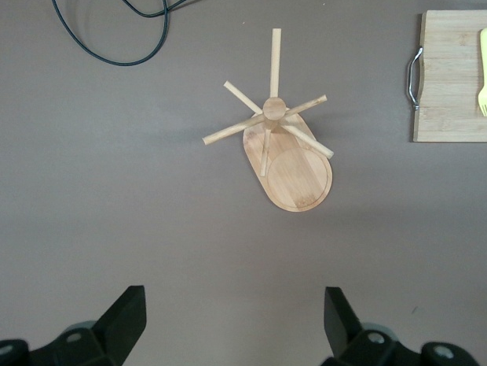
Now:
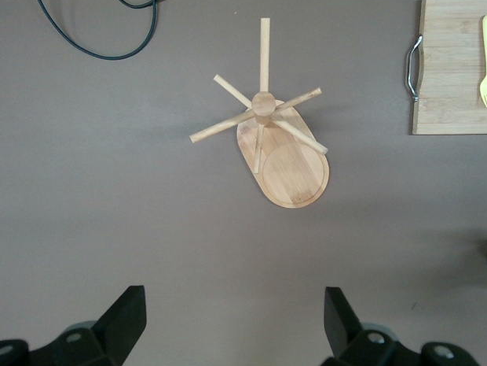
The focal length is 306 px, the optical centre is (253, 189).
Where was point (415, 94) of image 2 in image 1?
[415, 103]
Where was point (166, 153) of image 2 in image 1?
[174, 157]
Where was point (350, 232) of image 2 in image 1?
[352, 236]
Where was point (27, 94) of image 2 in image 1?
[40, 97]
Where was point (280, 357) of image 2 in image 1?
[281, 360]
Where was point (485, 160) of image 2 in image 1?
[483, 168]
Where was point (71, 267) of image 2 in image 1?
[77, 267]
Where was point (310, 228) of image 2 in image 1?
[313, 232]
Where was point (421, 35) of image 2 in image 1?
[421, 47]
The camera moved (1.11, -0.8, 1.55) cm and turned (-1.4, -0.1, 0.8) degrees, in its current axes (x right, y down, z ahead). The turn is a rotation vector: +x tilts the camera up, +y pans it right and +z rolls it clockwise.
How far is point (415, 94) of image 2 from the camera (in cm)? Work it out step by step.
In image 1: (415, 103)
Lens distortion: small
Without the rotation = (415, 103) rotated by (1.4, 0.1, -0.8) degrees = (416, 93)
Shift in x = 416 - 415 = 1 px, too small to triangulate
Depth by eye ~ 56.4 cm
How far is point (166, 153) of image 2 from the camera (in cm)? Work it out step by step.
In image 1: (174, 157)
Lens distortion: small
Without the rotation = (174, 157) rotated by (1.4, 0.1, -0.8) degrees = (174, 151)
Shift in x = 174 - 166 = 8 px, too small to triangulate
Depth by eye ~ 59.9 cm
